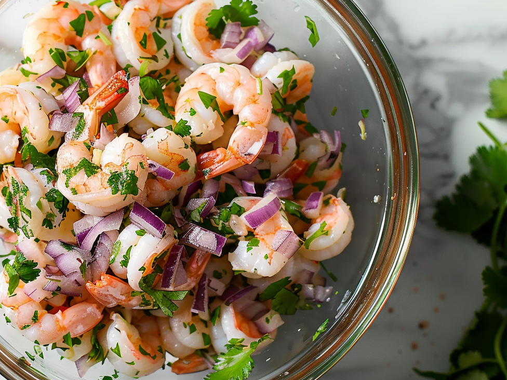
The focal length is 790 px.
Measured point to point, the diced red onion at (129,103) and the purple onion piece at (262,212) are 2.9in apart.
From the lens, the purple onion piece at (262,212) is about 13.4in away.
The real-world width of the purple onion piece at (262,212) is close to 0.3in.
In real life, the diced red onion at (129,103) is about 0.9in long.
The estimate for the length of the purple onion piece at (262,212) is 0.7in.
Measured across, the shrimp at (225,98) comes to 1.8in.
Seen from the camera, the shrimp at (225,98) lies at a depth of 13.4in.
